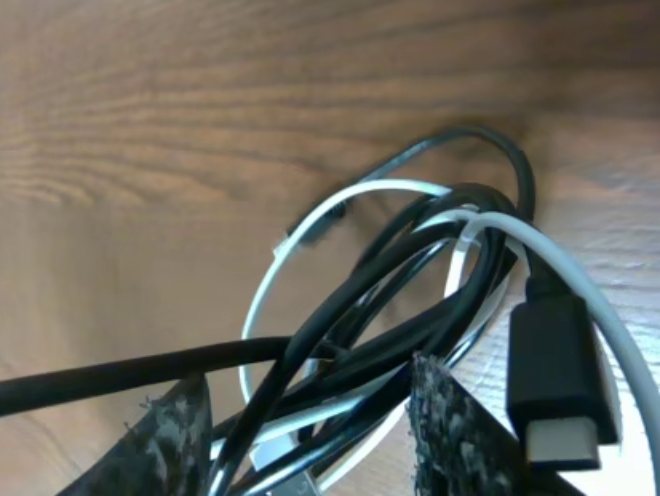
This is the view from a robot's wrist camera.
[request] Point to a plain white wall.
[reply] No plain white wall in view, so I can't say.
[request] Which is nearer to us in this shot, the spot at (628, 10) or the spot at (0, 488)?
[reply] The spot at (628, 10)
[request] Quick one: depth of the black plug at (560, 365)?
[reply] 0.084 m
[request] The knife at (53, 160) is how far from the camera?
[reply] This photo doesn't show any knife.
